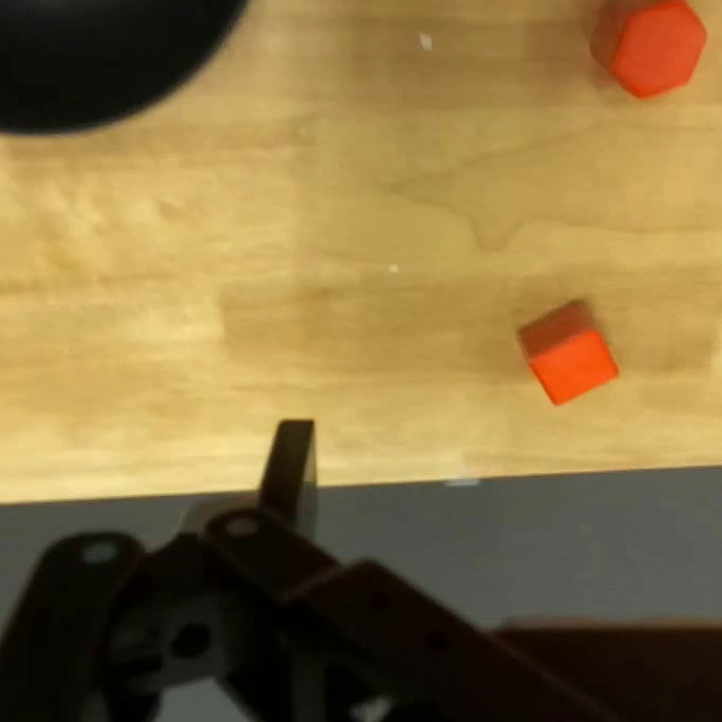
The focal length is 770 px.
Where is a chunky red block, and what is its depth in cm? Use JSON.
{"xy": [570, 357], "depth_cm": 38.9}
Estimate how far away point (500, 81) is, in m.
0.33
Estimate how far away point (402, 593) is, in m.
0.09
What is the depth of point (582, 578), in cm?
96.9
